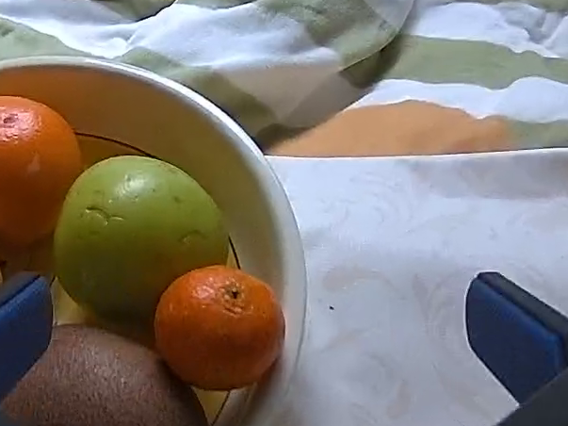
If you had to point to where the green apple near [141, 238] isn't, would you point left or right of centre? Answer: Right.
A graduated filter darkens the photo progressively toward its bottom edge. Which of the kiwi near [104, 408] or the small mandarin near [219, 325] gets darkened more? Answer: The kiwi.
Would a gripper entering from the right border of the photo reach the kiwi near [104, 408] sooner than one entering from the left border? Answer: No.
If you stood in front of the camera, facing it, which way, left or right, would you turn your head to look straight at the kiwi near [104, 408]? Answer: Right.
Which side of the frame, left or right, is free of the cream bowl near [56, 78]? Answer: Right.
